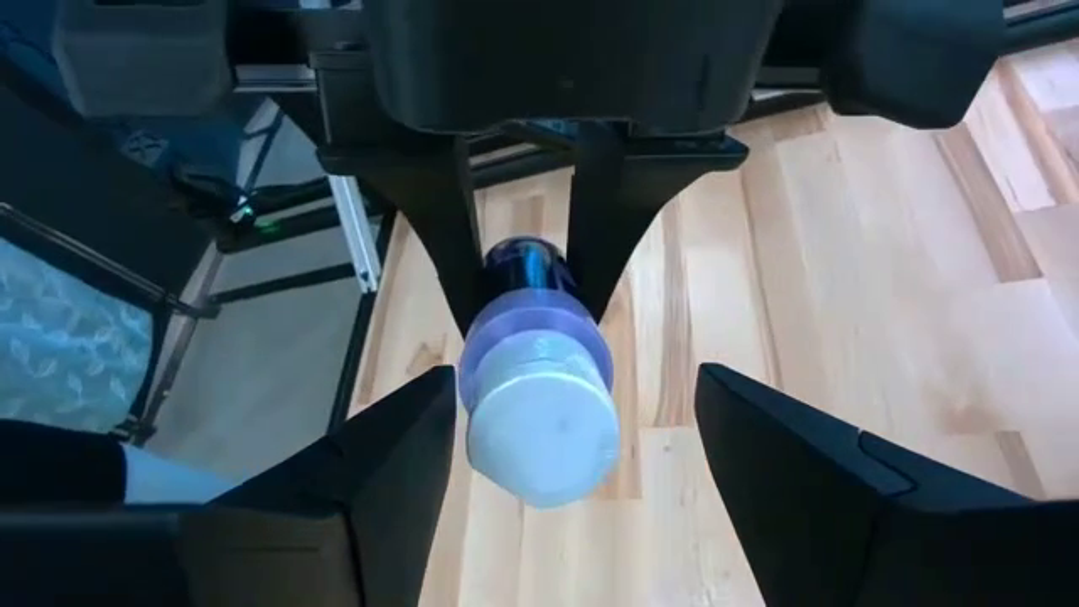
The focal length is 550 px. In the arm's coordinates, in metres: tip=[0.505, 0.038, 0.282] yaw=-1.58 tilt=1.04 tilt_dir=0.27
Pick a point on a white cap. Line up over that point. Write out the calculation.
White cap: pixel (540, 442)
Spot straight below the gripper: (590, 390)
Offset right in the image ≈ -0.007 m
Offset up in the image ≈ -0.013 m
Image right, in the arm's axes = (cos(yaw), sin(yaw)) = (cos(-1.58), sin(-1.58)) = (-0.009, -1.000)
Image up, in the arm's axes = (-sin(yaw), cos(yaw)) = (1.000, -0.009)
Move = offset right × image right + offset up × image up = -0.007 × (-0.009, -1.000) + (-0.013) × (1.000, -0.009) = (-0.013, 0.007) m
Target = tip + move = (0.505, 0.038) + (-0.013, 0.007) = (0.492, 0.045) m
Distance to move = √((-0.013)² + 0.007²) = 0.015 m
Lined up before moving (within 0.02 m)? 0.015 < 0.02, so yes
